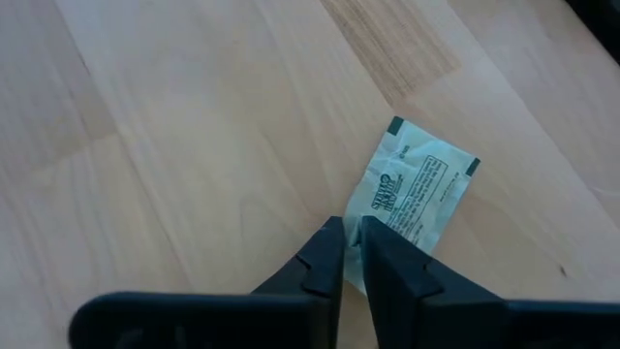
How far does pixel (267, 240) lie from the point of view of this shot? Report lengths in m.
0.092 meters.
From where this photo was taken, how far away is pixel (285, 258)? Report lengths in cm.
9.2 centimeters.
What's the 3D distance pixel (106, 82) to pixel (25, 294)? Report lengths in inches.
2.6 inches.
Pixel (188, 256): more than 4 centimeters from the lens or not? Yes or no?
Yes.
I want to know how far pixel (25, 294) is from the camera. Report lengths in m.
0.087 meters.
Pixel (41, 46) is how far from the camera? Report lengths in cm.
9.9 centimeters.
